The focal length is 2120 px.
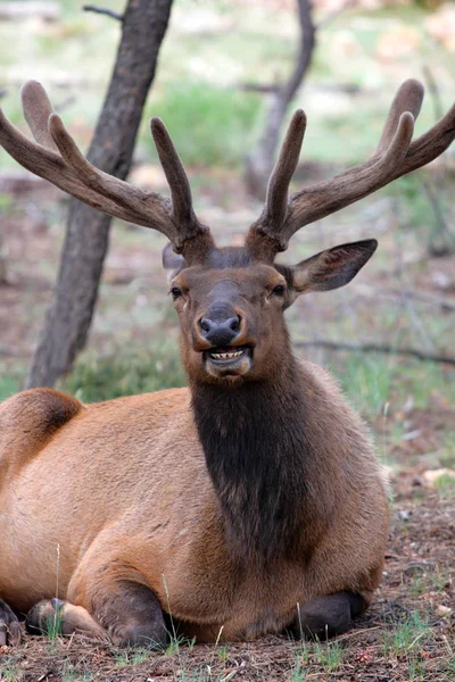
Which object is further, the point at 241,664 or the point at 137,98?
the point at 137,98

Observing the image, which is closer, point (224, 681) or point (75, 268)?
point (224, 681)

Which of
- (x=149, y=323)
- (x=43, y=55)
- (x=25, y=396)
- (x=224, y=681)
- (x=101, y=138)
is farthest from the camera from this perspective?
(x=43, y=55)

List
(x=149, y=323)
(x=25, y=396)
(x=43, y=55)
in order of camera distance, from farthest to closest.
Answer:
(x=43, y=55) → (x=149, y=323) → (x=25, y=396)

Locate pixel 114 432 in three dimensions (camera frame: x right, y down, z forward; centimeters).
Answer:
(-68, 55, 1277)

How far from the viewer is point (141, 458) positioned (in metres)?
12.2

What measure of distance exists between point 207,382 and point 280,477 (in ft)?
1.92

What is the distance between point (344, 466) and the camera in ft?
35.0

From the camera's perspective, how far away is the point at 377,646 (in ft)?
31.5

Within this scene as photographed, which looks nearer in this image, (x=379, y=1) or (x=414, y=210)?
(x=414, y=210)

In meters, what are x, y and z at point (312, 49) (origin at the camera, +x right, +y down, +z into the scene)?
(1.06, -3.64, 26.50)

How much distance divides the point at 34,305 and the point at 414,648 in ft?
52.8

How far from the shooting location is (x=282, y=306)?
10.3 metres

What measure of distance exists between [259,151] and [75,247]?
1480 centimetres

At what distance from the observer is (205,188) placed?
33.9 meters

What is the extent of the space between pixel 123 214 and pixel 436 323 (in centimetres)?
1158

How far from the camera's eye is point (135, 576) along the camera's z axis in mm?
10641

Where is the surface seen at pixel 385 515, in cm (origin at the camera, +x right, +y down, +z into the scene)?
(80, 89, 1084)

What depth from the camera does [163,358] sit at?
711 inches

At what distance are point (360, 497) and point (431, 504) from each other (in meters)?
3.39

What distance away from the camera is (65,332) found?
54.6 feet

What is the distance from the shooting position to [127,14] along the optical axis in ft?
51.0

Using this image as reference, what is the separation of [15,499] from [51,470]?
29 centimetres
